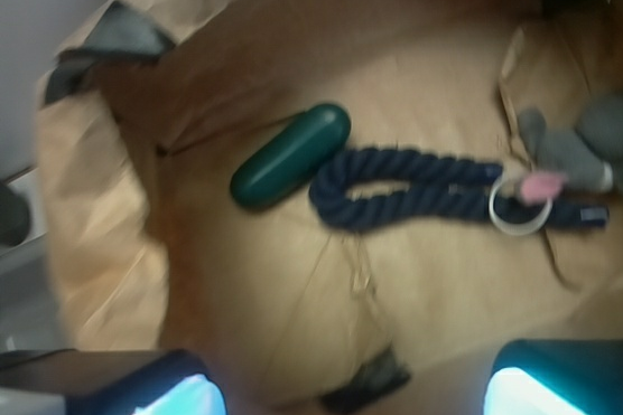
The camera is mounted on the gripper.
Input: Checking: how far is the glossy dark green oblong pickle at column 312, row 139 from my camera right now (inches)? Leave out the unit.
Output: 7.3
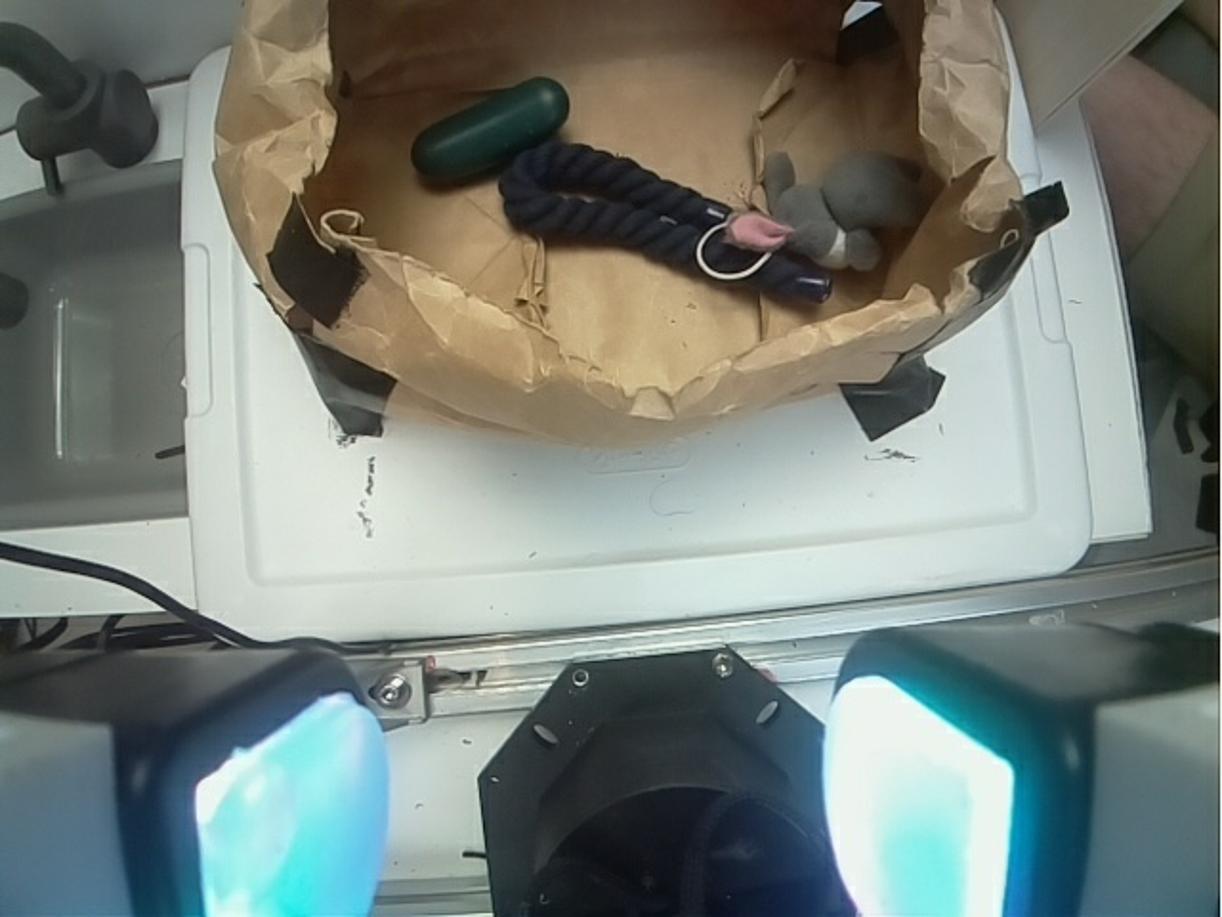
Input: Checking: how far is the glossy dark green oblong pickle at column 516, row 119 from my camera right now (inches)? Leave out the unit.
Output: 10.5
